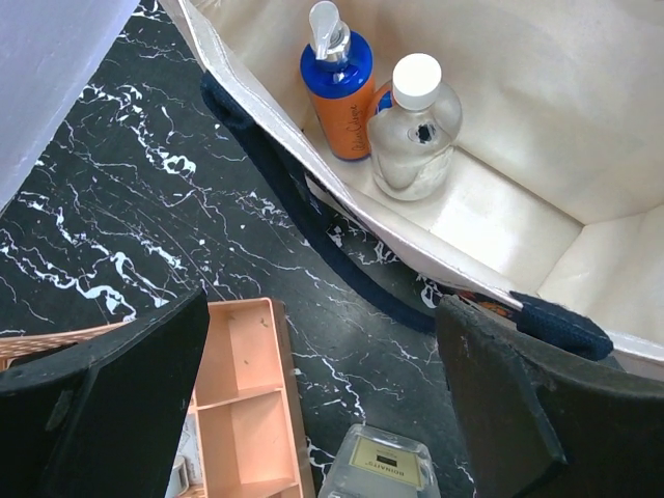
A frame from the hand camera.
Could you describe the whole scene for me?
The camera looks down at a dark surface with white marble-like veins, where a fabric bag with dark blue handles lies open to show a few containers inside. A peach-coloured divided tray is at the lower left, and a clear case with a yellowish label is near the bottom. Two dark gripper fingers reach in from the lower corners.
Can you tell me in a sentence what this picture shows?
An open cream-lined bag holding two bottles sits on a black marble-patterned surface, with a peach compartment tray and a clear plastic case nearby and dark gripper fingers in the foreground.
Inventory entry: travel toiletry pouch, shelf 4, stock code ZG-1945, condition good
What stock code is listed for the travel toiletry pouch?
The stock code is ZG-1945.
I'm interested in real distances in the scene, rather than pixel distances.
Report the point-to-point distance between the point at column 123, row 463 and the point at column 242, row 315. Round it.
33 cm
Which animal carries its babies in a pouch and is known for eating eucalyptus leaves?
That is the koala.
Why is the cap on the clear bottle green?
The cap on the clear bottle is actually white.
